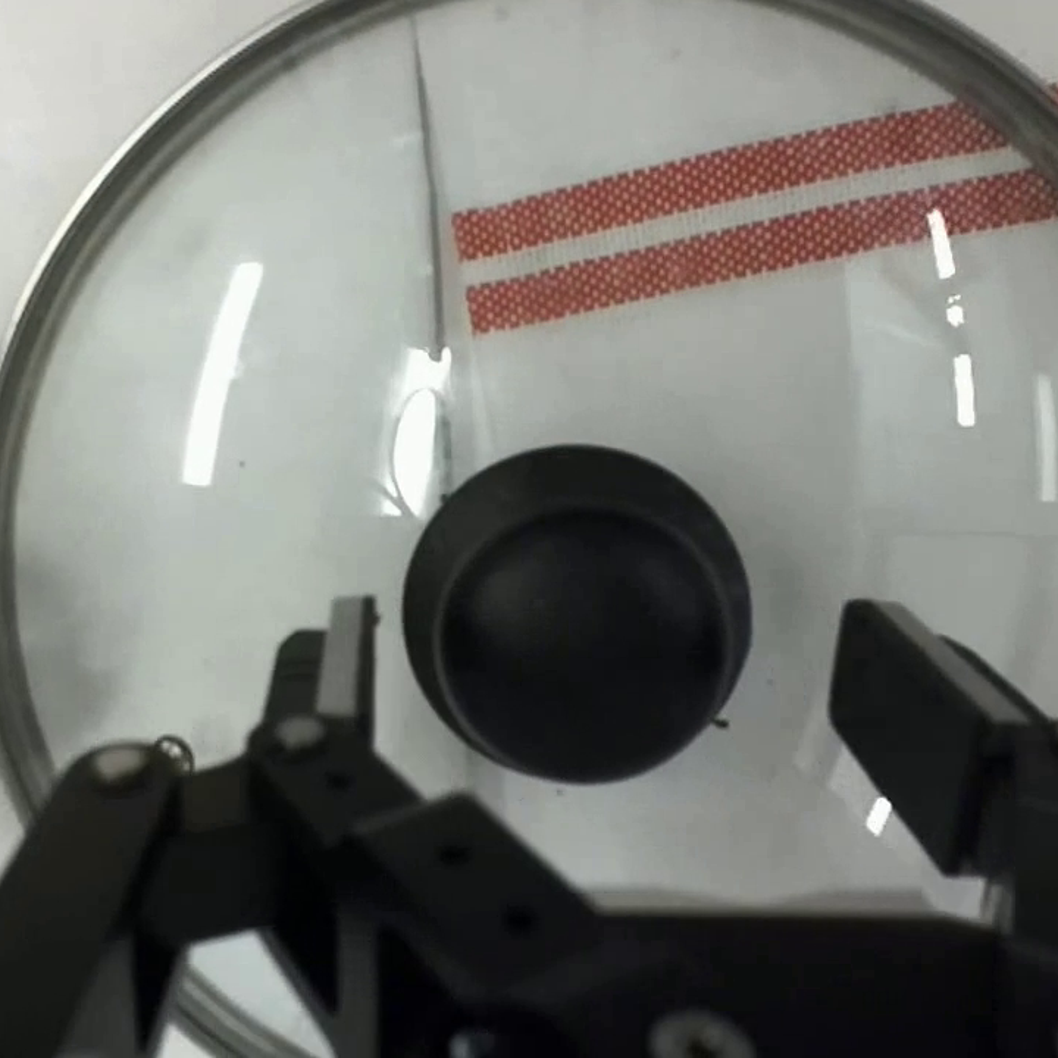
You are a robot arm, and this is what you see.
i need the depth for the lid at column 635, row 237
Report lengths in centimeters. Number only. 21.4
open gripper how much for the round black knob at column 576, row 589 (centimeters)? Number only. 5.7
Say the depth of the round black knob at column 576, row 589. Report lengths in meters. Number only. 0.173
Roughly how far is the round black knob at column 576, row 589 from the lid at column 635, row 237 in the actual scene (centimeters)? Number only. 8.1
